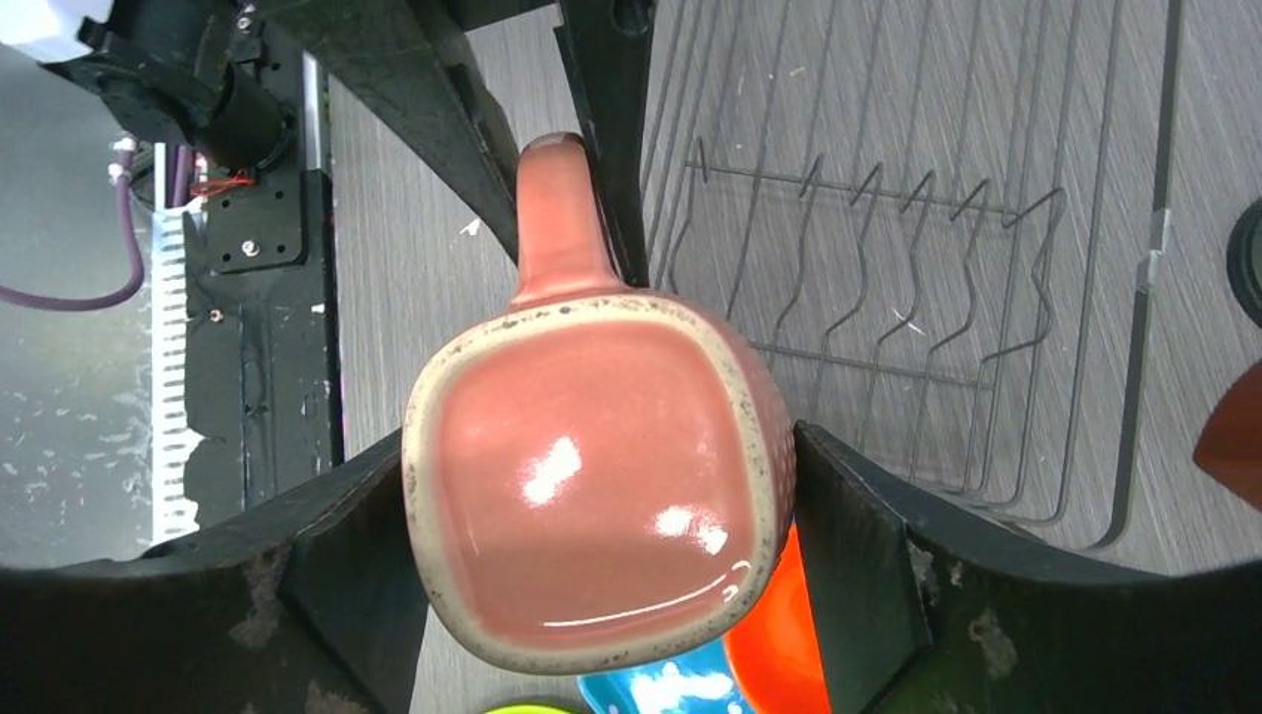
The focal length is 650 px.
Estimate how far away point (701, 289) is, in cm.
42.1
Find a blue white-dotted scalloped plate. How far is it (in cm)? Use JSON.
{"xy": [680, 684], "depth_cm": 37.3}
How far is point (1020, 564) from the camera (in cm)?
6.7
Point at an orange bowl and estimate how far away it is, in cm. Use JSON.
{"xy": [768, 643], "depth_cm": 33.5}
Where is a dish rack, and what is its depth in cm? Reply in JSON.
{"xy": [901, 208], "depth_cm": 41.7}
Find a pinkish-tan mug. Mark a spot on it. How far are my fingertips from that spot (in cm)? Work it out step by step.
Where the fingertips would meet: at (621, 432), depth ≈ 14.9 cm
Pinkish-tan mug: at (597, 430), depth ≈ 8.8 cm
Ahead = object depth - fingertip depth = 8.8 - 14.9 = -6.1 cm
Right of the fingertips ≈ -0.2 cm
Down from the fingertips ≈ -0.7 cm
Distance = √(ahead² + right² + down²) = √((-6.1)² + (-0.2)² + (-0.7)²) = 6.1 cm
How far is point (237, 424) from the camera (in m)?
0.430
